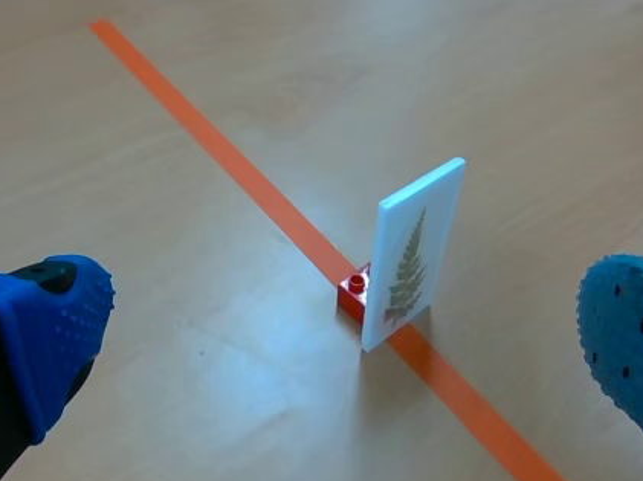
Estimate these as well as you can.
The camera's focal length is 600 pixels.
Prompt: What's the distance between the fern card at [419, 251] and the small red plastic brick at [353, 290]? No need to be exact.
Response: 6 cm

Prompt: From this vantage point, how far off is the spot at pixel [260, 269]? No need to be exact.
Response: 38 cm

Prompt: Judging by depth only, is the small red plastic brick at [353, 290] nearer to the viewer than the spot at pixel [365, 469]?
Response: No

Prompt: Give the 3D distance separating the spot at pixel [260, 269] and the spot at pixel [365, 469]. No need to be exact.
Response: 14 cm

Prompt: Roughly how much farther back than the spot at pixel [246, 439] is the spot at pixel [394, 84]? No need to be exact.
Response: 20 cm

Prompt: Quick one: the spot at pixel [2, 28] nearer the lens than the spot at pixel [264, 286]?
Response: No

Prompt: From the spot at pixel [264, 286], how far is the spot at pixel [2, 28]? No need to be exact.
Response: 36 cm

